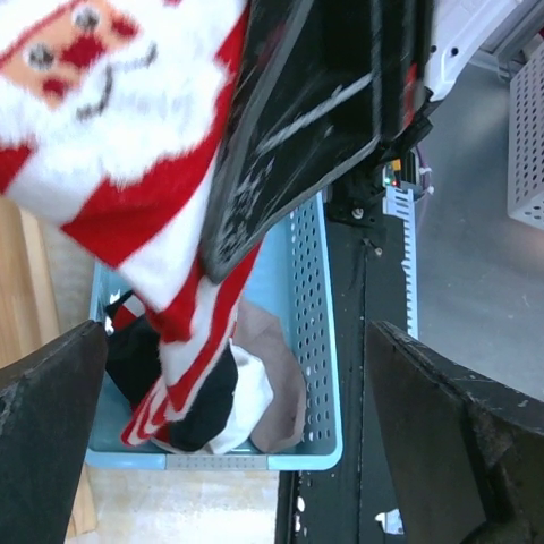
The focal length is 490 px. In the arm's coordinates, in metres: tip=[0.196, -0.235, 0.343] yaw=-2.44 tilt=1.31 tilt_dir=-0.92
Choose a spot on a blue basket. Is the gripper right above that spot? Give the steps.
Blue basket: at (288, 286)
Spot straight below the gripper: (229, 342)
Error right in the image ≈ 0.126 m
Error up in the image ≈ 0.167 m
Image right, in the arm's axes = (cos(yaw), sin(yaw)) = (cos(-2.44), sin(-2.44)) = (-0.764, -0.645)
Image up, in the arm's axes = (-sin(yaw), cos(yaw)) = (0.645, -0.764)
Move = error right × image right + error up × image up = 0.126 × (-0.764, -0.645) + 0.167 × (0.645, -0.764) = (0.011, -0.209) m
New position = tip + move = (0.196, -0.235) + (0.011, -0.209) = (0.207, -0.444) m
Distance to move = √(0.011² + (-0.209)²) = 0.209 m
Lined up (within 0.02 m)? 0.209 ≥ 0.02, so no
